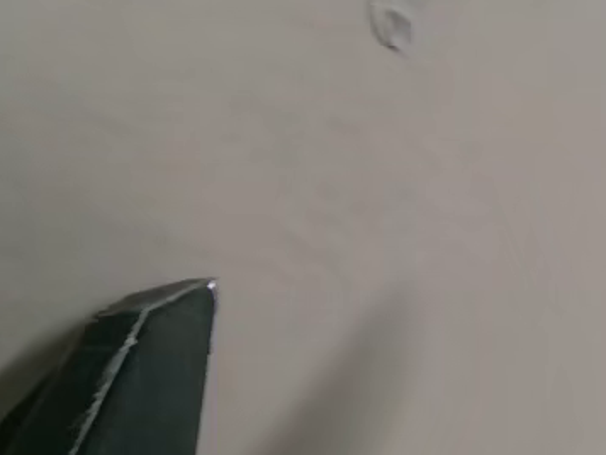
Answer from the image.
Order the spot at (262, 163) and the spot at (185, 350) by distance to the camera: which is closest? the spot at (185, 350)
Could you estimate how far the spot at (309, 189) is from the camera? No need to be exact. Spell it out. thirteen centimetres
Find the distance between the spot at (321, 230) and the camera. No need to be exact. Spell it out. thirteen centimetres
